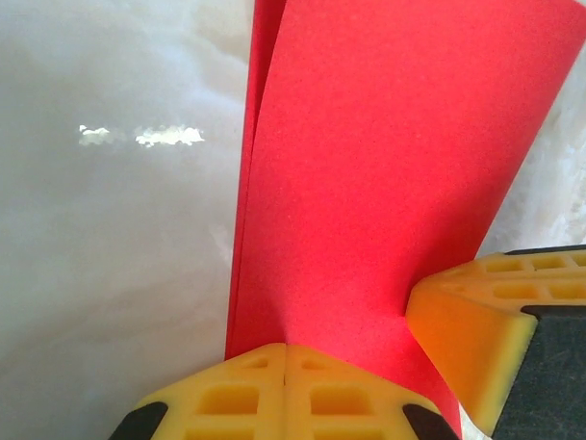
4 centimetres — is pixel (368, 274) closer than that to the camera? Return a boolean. False
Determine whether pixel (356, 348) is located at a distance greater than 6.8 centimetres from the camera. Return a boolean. True
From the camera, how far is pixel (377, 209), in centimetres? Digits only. 9.9
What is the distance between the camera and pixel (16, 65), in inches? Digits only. 1.8
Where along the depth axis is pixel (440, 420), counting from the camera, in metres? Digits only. 0.060
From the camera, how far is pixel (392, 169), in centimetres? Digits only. 9.8
